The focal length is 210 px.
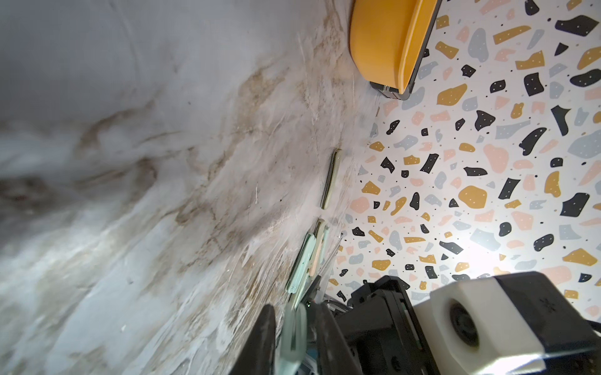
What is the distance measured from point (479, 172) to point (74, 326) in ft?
2.366

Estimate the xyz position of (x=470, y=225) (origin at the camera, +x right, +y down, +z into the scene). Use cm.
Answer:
(47.6, 7.9, 57.5)

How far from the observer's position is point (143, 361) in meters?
0.127

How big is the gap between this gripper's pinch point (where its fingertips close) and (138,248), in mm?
81

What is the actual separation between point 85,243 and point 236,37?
11.1 cm

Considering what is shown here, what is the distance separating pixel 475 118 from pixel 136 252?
2.231ft

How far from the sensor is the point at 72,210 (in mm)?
75

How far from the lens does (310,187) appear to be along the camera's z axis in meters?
0.288

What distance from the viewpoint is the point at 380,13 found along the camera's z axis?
0.634 feet

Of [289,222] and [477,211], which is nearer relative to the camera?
[289,222]

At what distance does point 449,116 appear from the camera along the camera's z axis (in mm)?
526

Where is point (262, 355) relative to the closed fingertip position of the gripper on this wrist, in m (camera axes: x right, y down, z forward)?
(-0.011, -0.003, -0.029)

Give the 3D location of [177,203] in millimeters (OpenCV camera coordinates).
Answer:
(-63, 5, 112)

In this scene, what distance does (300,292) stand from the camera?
403mm

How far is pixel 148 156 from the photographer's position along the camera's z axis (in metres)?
0.092

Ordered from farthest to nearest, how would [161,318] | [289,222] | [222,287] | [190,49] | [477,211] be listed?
[477,211] → [289,222] → [222,287] → [161,318] → [190,49]

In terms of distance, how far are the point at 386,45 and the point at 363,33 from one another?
0.99 inches

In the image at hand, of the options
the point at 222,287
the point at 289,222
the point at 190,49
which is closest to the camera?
the point at 190,49

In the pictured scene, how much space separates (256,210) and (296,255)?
0.171 meters

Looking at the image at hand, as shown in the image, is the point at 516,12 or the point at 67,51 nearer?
the point at 67,51

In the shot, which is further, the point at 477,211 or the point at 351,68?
the point at 477,211

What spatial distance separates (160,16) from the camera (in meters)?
0.079

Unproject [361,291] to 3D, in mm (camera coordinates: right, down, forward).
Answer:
(63, 89, 206)

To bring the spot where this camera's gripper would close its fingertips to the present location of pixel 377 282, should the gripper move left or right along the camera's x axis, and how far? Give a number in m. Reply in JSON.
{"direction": "right", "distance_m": 0.071}

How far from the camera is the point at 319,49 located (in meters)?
0.188

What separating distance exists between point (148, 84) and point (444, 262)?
30.65 inches

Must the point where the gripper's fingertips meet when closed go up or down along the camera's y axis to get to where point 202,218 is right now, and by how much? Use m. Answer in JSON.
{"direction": "up", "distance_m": 0.037}
